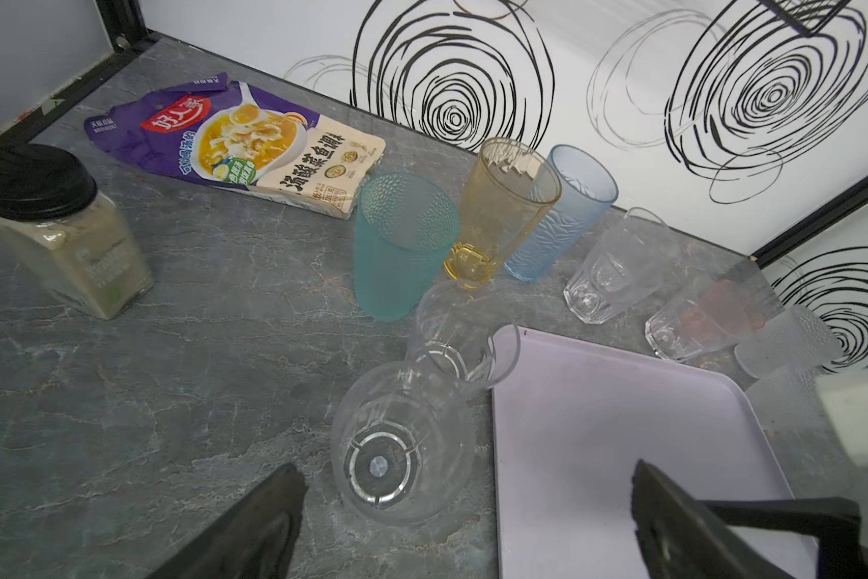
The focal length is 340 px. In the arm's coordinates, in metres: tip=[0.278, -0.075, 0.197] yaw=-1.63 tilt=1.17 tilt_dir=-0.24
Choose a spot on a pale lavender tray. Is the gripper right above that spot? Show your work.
Pale lavender tray: at (591, 408)
Going straight down, the gripper lands at: (358, 529)
Offset right in the picture ~ 0.223 m
Offset up in the picture ~ 0.105 m
Picture right, in the arm's axes = (cos(yaw), sin(yaw)) = (cos(-1.63), sin(-1.63)) = (-0.059, -0.998)
Picture up, in the arm's axes = (-sin(yaw), cos(yaw)) = (0.998, -0.059)
Move = offset right * picture right + offset up * picture up = 0.223 * (-0.059, -0.998) + 0.105 * (0.998, -0.059) = (0.092, -0.229) m
Goal = tip + move = (0.278, -0.075) + (0.092, -0.229) = (0.370, -0.304) m
Length of the move = sqrt(0.092**2 + (-0.229)**2) = 0.247 m
Lined up (within 0.02 m)? 0.247 >= 0.02, so no
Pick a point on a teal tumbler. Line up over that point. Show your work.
Teal tumbler: at (395, 279)
Going straight down, the gripper lands at: (358, 529)
Offset right in the picture ~ -0.012 m (measured parallel to the ground, though from here the point appears right of the landing spot)
Offset up in the picture ~ 0.148 m
Picture right, in the arm's axes = (cos(yaw), sin(yaw)) = (cos(-1.63), sin(-1.63)) = (-0.059, -0.998)
Picture up, in the arm's axes = (-sin(yaw), cos(yaw)) = (0.998, -0.059)
Move = offset right * picture right + offset up * picture up = -0.012 * (-0.059, -0.998) + 0.148 * (0.998, -0.059) = (0.148, 0.003) m
Goal = tip + move = (0.278, -0.075) + (0.148, 0.003) = (0.426, -0.072) m
Length of the move = sqrt(0.148**2 + 0.003**2) = 0.148 m
Lined up to begin with (within 0.02 m)? 0.148 >= 0.02, so no
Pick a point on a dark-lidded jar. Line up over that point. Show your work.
Dark-lidded jar: at (80, 268)
Going straight down, the gripper lands at: (358, 529)
Offset right in the picture ~ -0.197 m
Offset up in the picture ~ 0.114 m
Picture right, in the arm's axes = (cos(yaw), sin(yaw)) = (cos(-1.63), sin(-1.63)) = (-0.059, -0.998)
Picture up, in the arm's axes = (-sin(yaw), cos(yaw)) = (0.998, -0.059)
Move = offset right * picture right + offset up * picture up = -0.197 * (-0.059, -0.998) + 0.114 * (0.998, -0.059) = (0.125, 0.190) m
Goal = tip + move = (0.278, -0.075) + (0.125, 0.190) = (0.403, 0.115) m
Length of the move = sqrt(0.125**2 + 0.190**2) = 0.227 m
Lined up to begin with (within 0.02 m)? 0.227 >= 0.02, so no
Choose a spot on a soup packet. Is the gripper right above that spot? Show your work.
Soup packet: at (212, 132)
Going straight down, the gripper lands at: (358, 529)
Offset right in the picture ~ -0.211 m
Offset up in the picture ~ 0.310 m
Picture right, in the arm's axes = (cos(yaw), sin(yaw)) = (cos(-1.63), sin(-1.63)) = (-0.059, -0.998)
Picture up, in the arm's axes = (-sin(yaw), cos(yaw)) = (0.998, -0.059)
Move = offset right * picture right + offset up * picture up = -0.211 * (-0.059, -0.998) + 0.310 * (0.998, -0.059) = (0.322, 0.192) m
Goal = tip + move = (0.278, -0.075) + (0.322, 0.192) = (0.600, 0.117) m
Length of the move = sqrt(0.322**2 + 0.192**2) = 0.375 m
Lined up (within 0.02 m)? 0.375 >= 0.02, so no
